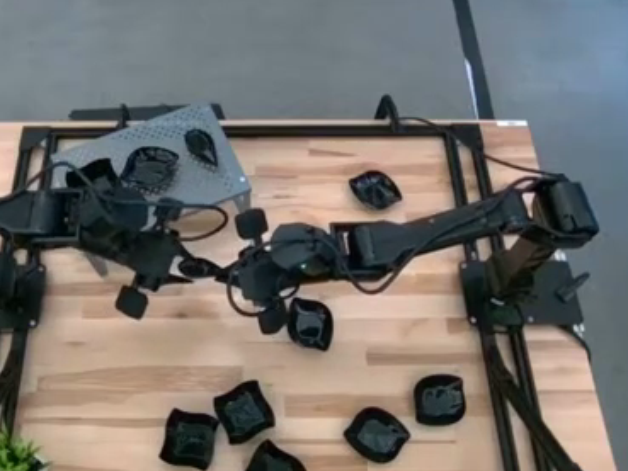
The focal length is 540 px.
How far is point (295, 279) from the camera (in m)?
0.781
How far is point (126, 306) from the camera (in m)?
0.783
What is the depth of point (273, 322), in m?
0.808
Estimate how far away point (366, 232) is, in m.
0.739
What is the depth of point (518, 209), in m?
0.652
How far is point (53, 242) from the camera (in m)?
0.699
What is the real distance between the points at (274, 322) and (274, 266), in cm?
9.5
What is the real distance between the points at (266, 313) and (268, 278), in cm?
7.3
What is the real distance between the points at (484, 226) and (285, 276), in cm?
27.5
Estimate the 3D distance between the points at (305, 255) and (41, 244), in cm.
34.1
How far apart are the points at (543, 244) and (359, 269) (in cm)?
22.7
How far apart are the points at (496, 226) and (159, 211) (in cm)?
46.3
